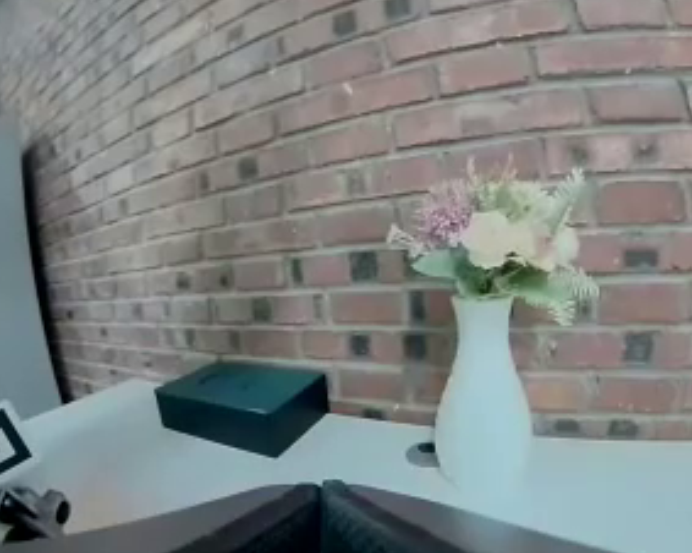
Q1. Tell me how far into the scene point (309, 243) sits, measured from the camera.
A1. 573 mm.

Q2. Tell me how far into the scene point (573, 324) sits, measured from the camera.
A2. 434 mm.

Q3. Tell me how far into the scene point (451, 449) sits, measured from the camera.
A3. 371 mm.

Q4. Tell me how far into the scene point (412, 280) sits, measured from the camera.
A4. 515 mm.

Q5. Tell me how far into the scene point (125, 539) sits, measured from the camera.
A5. 60 mm.

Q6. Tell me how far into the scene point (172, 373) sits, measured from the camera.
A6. 765 mm.

